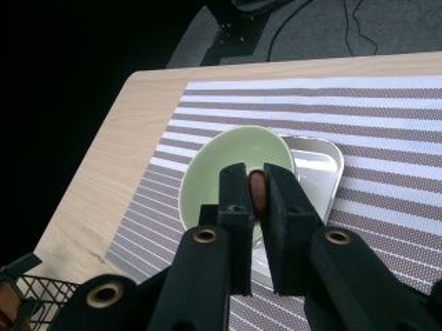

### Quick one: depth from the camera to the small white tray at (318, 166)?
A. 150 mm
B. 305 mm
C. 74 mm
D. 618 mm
B

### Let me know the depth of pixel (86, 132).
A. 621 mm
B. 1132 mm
B

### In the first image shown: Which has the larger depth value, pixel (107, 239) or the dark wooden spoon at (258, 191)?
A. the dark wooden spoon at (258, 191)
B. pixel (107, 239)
B

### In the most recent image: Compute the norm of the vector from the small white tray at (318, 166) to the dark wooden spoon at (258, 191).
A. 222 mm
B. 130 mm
A

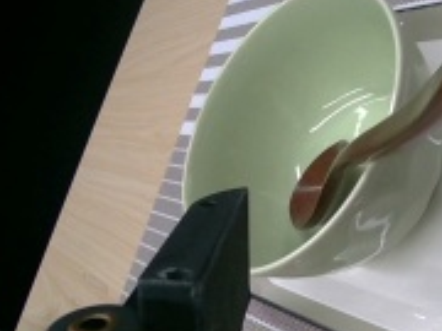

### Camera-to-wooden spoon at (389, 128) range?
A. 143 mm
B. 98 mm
A

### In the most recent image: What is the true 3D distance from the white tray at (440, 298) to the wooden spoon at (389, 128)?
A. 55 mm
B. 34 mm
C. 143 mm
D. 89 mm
D

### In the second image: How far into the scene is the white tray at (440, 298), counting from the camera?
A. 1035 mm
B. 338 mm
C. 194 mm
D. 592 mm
C

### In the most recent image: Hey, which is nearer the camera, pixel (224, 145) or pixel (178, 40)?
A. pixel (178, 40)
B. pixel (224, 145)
B

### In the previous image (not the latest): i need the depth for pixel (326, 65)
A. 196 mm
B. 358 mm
B

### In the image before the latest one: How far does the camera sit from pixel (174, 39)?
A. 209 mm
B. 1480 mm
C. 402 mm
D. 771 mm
B

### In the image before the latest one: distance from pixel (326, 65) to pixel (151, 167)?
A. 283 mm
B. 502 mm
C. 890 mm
A

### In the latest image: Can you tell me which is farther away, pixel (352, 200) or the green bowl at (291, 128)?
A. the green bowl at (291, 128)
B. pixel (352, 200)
A

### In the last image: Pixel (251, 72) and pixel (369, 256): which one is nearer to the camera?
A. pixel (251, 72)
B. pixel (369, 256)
B

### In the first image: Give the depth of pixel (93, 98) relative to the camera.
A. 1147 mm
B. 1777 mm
A

